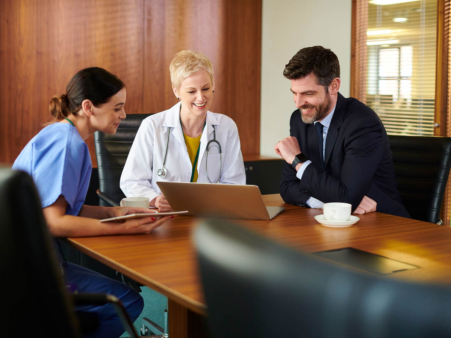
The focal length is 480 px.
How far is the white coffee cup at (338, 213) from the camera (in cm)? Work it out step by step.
Edge pixels: (323, 212), (351, 212)
Real size ≈ 9.7 cm
Size in the image = 351 − 323 = 28 px
Distance from the camera = focal length × real size ÷ size in the image = 480 × 9.7 ÷ 28 = 166.3 cm
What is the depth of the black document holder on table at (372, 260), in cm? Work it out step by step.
Edge pixels: (313, 253), (417, 267)
Real size ≈ 26.9 cm
Size in the image = √((417 − 313)² + (267 − 253)²) = 105 px
Distance from the camera = focal length × real size ÷ size in the image = 480 × 26.9 ÷ 105 = 123.0 cm
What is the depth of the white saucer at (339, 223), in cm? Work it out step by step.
Edge pixels: (314, 218), (359, 219)
Real size ≈ 15.5 cm
Size in the image = √((359 − 314)² + (219 − 218)²) = 45 px
Distance from the camera = focal length × real size ÷ size in the image = 480 × 15.5 ÷ 45 = 165.3 cm
